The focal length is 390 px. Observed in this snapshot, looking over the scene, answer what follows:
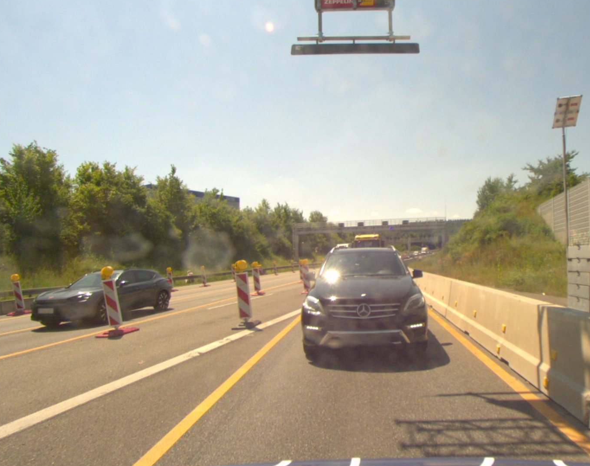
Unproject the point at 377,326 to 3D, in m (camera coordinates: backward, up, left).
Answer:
(-5.32, -1.31, -1.18)

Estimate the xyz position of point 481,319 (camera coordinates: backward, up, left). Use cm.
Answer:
(-611, -145, -315)

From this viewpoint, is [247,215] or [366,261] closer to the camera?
[366,261]

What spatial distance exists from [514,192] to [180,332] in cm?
4440

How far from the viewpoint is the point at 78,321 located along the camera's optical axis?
36.5 ft

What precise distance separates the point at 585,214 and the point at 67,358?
2726 cm

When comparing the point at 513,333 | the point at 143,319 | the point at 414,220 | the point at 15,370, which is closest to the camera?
the point at 513,333

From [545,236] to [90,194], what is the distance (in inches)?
1561

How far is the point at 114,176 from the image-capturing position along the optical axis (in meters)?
42.2

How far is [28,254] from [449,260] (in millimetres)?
33985

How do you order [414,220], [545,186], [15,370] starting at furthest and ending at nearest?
[414,220], [545,186], [15,370]

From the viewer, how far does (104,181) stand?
41486 millimetres

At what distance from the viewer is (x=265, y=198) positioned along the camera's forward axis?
8178 cm

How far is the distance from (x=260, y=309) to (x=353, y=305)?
818 centimetres

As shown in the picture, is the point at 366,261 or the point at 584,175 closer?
the point at 366,261

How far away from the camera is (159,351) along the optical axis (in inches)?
311

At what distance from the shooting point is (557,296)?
1217cm

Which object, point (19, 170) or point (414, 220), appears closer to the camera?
point (19, 170)

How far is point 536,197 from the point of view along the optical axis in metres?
39.5

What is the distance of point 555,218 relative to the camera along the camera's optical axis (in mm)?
29030

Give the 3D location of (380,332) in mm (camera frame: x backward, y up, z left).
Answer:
(-5201, -1359, -1207)

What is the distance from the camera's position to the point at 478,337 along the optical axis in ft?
19.9

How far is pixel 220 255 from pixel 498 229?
34.6 metres
